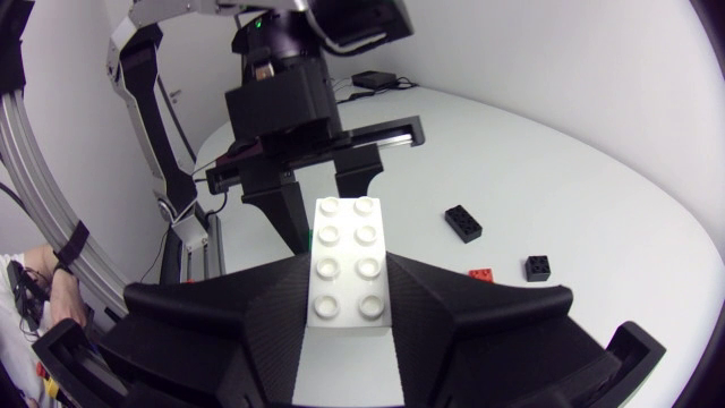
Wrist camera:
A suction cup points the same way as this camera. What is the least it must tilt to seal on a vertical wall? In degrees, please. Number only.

39

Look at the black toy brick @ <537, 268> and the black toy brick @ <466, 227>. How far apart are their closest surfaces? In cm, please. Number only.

8.6

